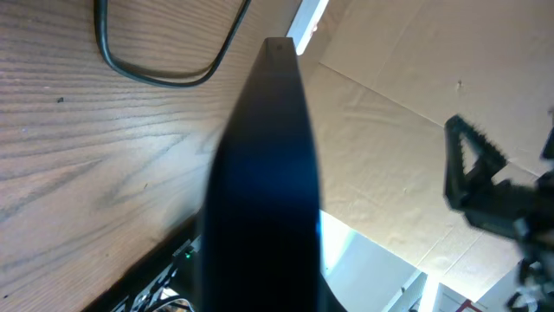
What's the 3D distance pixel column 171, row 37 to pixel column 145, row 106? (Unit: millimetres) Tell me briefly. Approximately 53 mm.
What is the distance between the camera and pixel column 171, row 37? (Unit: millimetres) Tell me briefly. Somewhere near 195 mm.
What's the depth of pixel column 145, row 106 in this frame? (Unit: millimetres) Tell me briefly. Depth: 209 mm.
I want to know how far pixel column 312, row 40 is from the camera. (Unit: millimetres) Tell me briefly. Estimated at 595 mm.
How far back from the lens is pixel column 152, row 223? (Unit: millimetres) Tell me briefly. Approximately 336 mm.
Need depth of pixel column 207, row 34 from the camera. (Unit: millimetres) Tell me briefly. About 233 mm from the camera.
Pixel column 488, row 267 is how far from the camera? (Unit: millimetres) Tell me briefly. Close to 810 mm.
